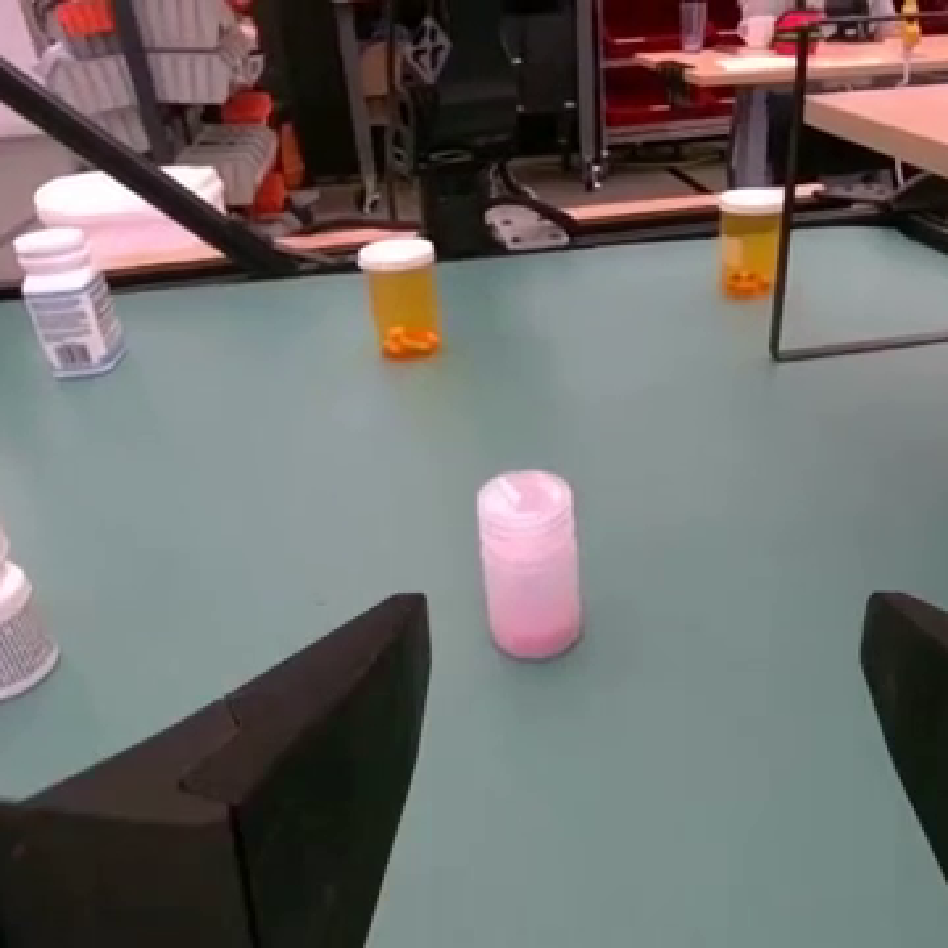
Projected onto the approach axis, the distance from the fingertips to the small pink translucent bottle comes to 15.7 cm.
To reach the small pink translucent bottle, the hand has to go left.
